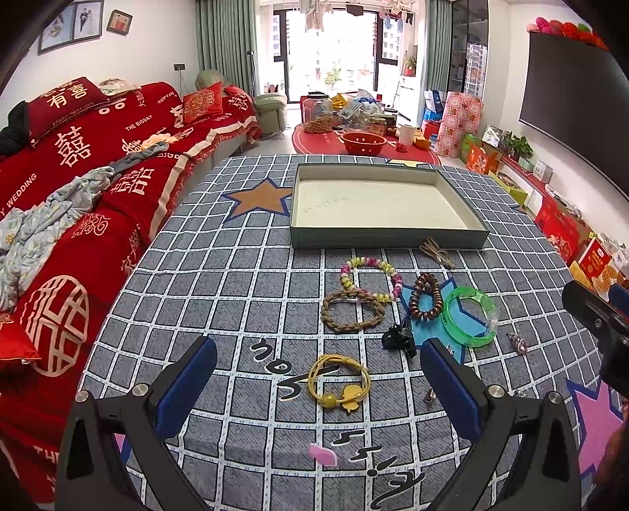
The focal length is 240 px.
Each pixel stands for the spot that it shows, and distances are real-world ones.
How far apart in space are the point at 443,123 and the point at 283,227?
8.713 ft

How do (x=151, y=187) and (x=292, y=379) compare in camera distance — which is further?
(x=151, y=187)

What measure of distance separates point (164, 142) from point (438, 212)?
1440 mm

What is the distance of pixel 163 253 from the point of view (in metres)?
0.313

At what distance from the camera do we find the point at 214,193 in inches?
17.04

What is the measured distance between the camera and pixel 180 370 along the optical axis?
0.074 meters

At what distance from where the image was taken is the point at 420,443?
0.148 metres

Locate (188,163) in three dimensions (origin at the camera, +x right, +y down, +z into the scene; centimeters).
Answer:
(-66.8, -54.9, 104.8)

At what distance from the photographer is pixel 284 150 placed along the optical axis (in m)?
2.159

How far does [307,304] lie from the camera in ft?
0.820

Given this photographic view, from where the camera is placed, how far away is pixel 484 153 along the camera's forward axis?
5.550 ft

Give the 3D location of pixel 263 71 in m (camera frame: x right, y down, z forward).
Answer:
(-0.842, -3.088, 2.794)

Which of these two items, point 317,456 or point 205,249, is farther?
point 205,249

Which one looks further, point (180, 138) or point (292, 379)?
point (180, 138)

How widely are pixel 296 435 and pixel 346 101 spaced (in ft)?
5.671

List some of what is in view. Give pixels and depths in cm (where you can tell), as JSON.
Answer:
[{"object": "yellow hair tie", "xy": [340, 383]}, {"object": "red-covered sofa", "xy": [98, 252]}, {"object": "brown coil tie", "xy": [425, 297]}, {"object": "braided brown bracelet", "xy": [353, 311]}, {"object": "green bangle", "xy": [470, 317]}, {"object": "empty grey-green box", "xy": [387, 240], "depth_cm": 29.9}]

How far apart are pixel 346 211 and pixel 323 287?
0.501 ft

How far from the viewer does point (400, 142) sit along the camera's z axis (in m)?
1.036
